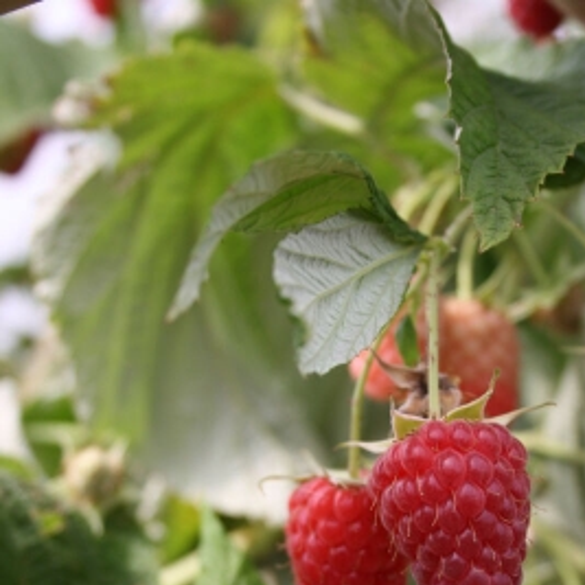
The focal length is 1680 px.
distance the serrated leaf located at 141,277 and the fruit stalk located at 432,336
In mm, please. ~115 mm
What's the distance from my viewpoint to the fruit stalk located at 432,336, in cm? ~21.3 cm
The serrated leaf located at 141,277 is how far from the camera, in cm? ~31.5 cm
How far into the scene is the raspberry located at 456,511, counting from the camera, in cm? ~20.8 cm
